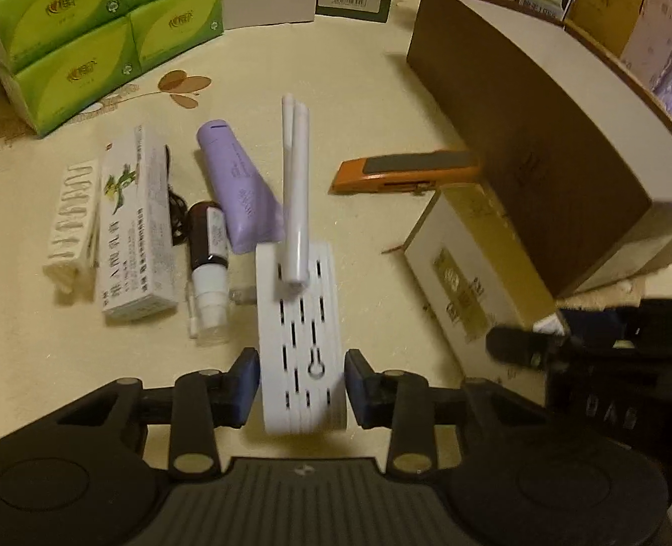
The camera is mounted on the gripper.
From the viewpoint of this photo, the spot at pixel x=76, y=315 is 7.6 inches away.
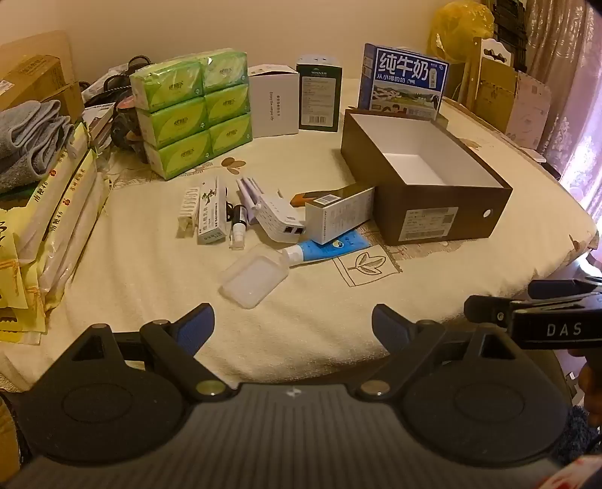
From the viewpoint of this photo, the spot at pixel x=149, y=36 is 36.8 inches away.
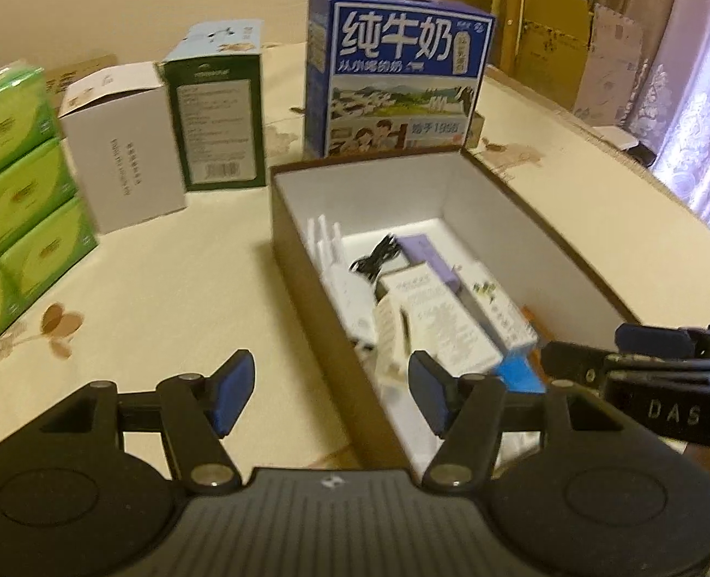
From the viewpoint of this photo, the spot at pixel x=300, y=335 is 15.9 inches away.
